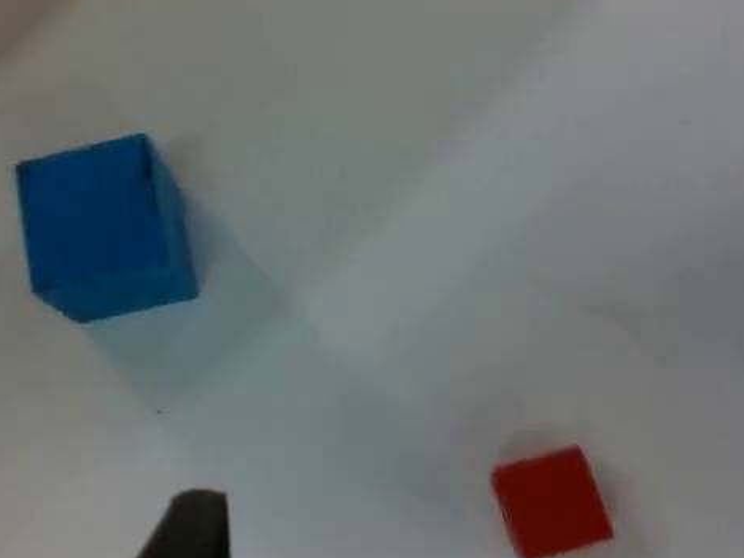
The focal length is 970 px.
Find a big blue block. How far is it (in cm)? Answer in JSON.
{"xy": [102, 226], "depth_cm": 32.1}
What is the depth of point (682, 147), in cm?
36.7
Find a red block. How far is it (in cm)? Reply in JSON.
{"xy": [550, 501], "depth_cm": 31.0}
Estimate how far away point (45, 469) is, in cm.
36.1
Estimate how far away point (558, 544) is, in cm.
30.7
